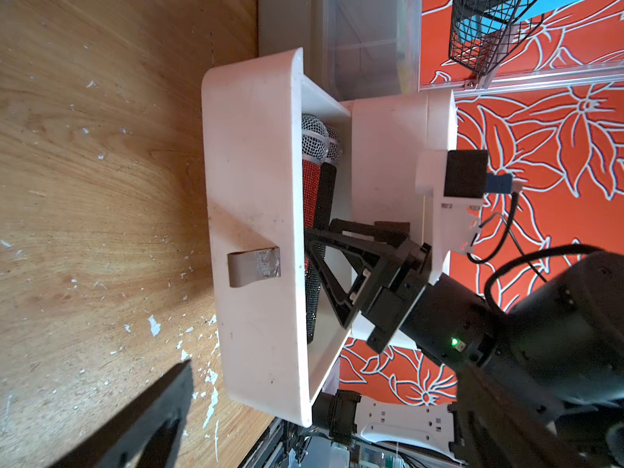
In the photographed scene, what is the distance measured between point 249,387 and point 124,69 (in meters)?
0.263

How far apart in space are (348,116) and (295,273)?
0.177 m

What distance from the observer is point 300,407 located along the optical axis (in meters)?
0.209

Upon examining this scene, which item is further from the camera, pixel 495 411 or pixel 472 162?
pixel 472 162

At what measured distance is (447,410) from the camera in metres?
0.428

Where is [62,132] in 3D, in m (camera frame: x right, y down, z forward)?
(-0.164, -0.063, 0.176)

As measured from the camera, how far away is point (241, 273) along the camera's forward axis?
0.171 metres

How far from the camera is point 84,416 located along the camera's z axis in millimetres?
200

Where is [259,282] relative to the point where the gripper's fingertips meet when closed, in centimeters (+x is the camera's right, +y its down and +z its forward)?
(-4.3, -1.4, 10.4)

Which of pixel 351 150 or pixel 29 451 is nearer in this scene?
pixel 29 451

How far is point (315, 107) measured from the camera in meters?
0.243

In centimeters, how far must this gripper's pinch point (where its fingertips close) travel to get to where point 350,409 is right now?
55.9

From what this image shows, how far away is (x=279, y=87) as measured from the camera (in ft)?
0.548

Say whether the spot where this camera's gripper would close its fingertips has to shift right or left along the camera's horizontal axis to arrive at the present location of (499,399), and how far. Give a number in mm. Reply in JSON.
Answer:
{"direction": "right", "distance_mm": 48}

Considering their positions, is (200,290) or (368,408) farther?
(368,408)

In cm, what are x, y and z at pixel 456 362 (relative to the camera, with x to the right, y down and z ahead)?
(10.9, 9.0, 19.5)

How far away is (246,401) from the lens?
0.232 m

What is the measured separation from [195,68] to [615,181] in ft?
3.083

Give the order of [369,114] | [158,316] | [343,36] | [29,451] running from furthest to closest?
[343,36] → [369,114] → [158,316] → [29,451]

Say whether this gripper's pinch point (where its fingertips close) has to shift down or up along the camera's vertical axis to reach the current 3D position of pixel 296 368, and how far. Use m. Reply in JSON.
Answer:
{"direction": "down", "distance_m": 0.048}

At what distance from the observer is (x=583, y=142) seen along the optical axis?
642mm

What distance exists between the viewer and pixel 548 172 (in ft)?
2.203

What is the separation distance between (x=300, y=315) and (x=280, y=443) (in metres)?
0.449

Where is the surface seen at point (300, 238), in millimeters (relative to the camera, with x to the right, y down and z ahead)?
(-8, 2, 185)

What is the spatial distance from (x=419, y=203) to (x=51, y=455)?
339 millimetres

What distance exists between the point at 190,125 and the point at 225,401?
0.318 metres

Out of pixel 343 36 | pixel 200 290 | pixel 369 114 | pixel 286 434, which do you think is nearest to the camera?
pixel 369 114
